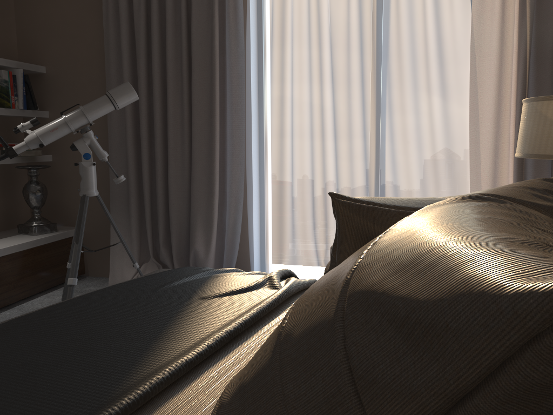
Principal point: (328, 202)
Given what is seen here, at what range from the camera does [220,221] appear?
3301 millimetres

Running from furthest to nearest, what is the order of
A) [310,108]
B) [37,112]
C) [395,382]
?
[37,112] > [310,108] > [395,382]

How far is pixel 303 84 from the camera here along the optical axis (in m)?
3.13

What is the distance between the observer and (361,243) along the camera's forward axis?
2.66 feet

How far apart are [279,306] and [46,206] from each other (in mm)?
3135

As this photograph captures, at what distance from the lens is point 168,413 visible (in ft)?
2.64

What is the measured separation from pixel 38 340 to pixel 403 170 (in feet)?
7.76

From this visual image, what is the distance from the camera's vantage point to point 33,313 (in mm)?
1264

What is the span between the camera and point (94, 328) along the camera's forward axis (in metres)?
1.12

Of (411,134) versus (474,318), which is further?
(411,134)

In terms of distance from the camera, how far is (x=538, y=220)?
498 millimetres

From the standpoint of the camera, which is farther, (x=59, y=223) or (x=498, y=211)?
(x=59, y=223)

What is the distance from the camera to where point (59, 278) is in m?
3.43

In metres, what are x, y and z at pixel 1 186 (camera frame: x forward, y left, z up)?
(3.46, 2.38, 0.12)

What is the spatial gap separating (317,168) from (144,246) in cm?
139

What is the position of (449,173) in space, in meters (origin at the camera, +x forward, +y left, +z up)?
(3.06, -0.78, 0.19)

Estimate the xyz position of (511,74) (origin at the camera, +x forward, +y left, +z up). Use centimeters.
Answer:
(283, -109, 77)

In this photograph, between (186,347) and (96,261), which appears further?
(96,261)

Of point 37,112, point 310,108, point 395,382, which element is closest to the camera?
point 395,382

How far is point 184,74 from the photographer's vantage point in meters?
3.17

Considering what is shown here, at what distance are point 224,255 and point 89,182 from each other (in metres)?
0.97

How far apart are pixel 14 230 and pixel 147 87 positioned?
1487 millimetres

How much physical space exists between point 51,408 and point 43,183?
3.40 m
